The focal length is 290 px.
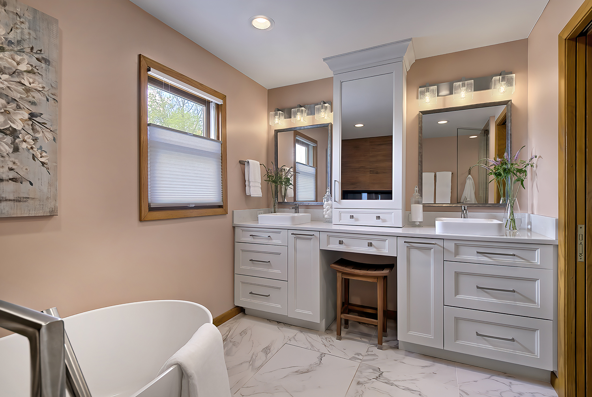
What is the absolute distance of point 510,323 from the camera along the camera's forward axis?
185 cm

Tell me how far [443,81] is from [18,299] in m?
3.33

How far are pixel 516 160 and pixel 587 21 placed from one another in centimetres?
107

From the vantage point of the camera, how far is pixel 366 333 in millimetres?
2502

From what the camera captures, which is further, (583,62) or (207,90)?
(207,90)

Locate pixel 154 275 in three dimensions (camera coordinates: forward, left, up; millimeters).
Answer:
(2070, 1013, -551)

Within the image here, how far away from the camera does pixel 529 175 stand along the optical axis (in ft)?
7.35

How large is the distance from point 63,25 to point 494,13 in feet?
8.95

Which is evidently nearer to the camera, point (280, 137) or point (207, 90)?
point (207, 90)

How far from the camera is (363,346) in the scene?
228cm

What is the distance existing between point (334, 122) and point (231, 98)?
105 cm

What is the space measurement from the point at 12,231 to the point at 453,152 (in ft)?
9.97

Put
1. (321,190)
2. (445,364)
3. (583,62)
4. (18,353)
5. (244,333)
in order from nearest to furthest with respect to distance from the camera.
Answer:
(18,353) < (583,62) < (445,364) < (244,333) < (321,190)

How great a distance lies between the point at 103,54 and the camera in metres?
1.76

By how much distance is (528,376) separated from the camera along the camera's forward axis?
1.88m

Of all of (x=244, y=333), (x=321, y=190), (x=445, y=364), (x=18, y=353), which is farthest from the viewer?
(x=321, y=190)

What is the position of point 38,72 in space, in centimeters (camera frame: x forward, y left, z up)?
(145, 129, 63)

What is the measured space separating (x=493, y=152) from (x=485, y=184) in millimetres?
266

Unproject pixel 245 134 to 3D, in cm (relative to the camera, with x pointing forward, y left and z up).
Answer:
(305, 53, 68)

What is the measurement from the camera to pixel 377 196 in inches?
104

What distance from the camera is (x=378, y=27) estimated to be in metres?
2.22

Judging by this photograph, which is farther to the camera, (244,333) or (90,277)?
(244,333)

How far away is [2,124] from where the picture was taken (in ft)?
4.33
